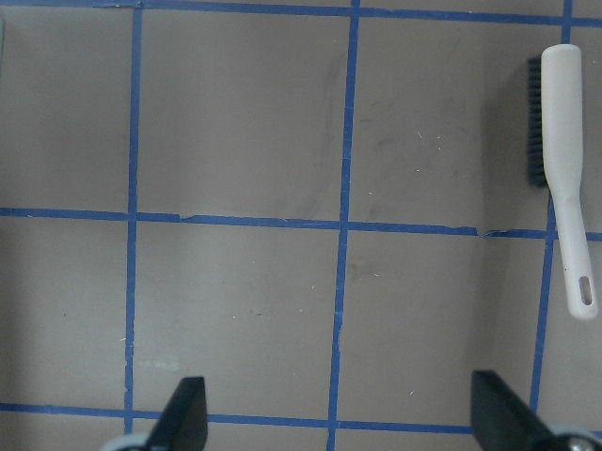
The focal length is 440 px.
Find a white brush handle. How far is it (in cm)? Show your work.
Location: (561, 60)
Opposite edges: (558, 45), (575, 316)
Size in pixels = sqrt((575 - 558)^2 + (316 - 45)^2) = 272 px
Real size: about 27.1 cm
Depth = focal length * real size / size in pixels = 440 * 27.1 / 272 = 43.8 cm
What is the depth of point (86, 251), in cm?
50.7
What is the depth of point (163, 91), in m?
0.491
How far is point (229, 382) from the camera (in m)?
0.518
